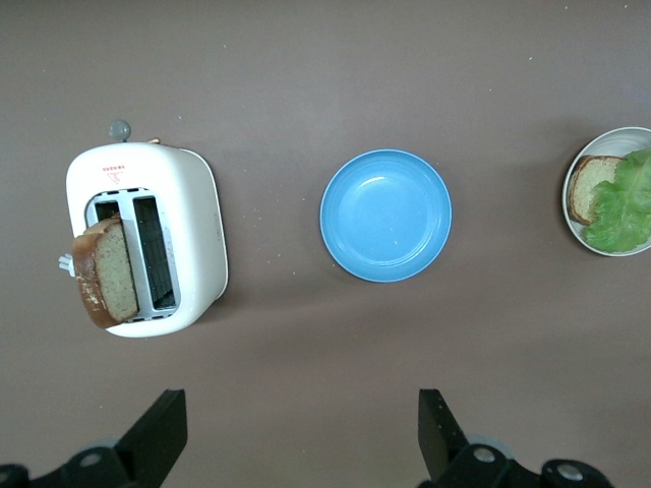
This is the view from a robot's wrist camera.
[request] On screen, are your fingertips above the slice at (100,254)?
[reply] No.
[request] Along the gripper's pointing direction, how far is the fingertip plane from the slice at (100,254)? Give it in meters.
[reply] It's 0.224 meters.
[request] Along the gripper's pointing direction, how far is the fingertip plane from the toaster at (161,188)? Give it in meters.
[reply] It's 0.278 meters.
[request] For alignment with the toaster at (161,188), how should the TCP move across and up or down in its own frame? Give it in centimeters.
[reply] Move 17.5 centimeters left and 10.4 centimeters up.
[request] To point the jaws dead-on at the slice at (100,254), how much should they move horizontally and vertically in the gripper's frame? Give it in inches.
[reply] Move 8.5 inches left and 1.4 inches up.
